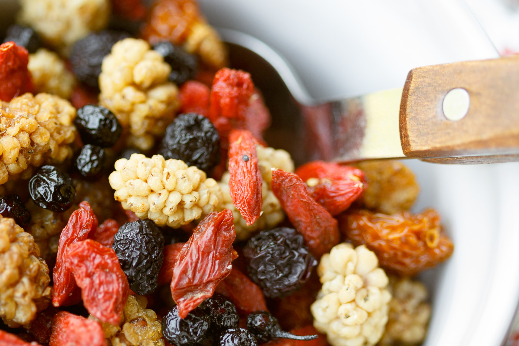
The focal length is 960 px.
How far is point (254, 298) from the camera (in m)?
0.145
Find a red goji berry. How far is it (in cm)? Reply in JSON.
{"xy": [203, 261], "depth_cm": 13.3}
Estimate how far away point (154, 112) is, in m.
0.149
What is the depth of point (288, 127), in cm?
17.0
